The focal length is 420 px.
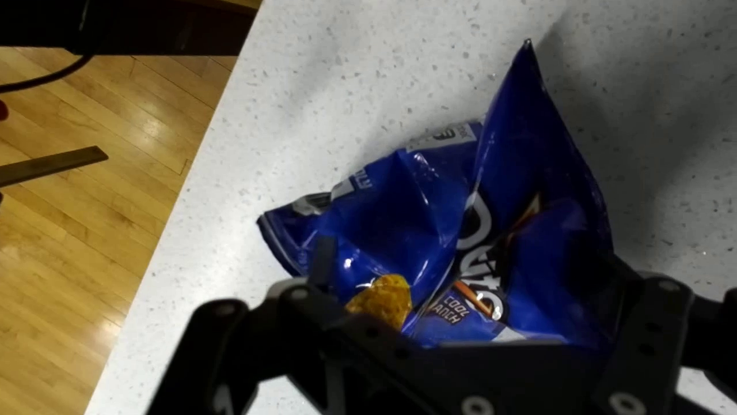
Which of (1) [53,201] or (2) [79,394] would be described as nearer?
(1) [53,201]

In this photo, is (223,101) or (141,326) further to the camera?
(141,326)

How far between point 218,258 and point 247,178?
5.5cm

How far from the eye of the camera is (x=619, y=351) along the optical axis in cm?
8.5

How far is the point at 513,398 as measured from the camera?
0.08m

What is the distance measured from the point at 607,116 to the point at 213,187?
0.647ft

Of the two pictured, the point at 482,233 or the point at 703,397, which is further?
the point at 703,397

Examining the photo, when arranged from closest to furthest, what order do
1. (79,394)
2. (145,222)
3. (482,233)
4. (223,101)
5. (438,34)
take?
1. (482,233)
2. (438,34)
3. (223,101)
4. (145,222)
5. (79,394)

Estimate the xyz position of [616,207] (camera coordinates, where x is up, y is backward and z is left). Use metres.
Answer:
(0.001, -0.197, -0.114)

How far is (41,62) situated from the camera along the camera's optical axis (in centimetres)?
123.0

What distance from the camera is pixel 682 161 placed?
186mm

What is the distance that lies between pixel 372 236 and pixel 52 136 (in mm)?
1517

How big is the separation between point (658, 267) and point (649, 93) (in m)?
0.08

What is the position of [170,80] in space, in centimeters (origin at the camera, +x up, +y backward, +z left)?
(35.6, -118.0, 56.1)

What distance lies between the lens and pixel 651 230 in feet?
0.65

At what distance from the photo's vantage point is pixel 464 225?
151mm

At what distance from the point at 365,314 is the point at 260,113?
5.69 inches

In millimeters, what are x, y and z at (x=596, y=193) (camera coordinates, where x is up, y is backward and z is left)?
(5, -154, -82)

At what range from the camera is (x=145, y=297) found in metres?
0.27

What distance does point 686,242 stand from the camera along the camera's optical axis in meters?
0.20

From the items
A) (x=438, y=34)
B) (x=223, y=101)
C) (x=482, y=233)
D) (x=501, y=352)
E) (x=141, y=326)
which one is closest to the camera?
(x=501, y=352)

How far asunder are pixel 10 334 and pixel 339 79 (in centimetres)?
206.4

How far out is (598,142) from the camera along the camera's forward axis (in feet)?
0.62
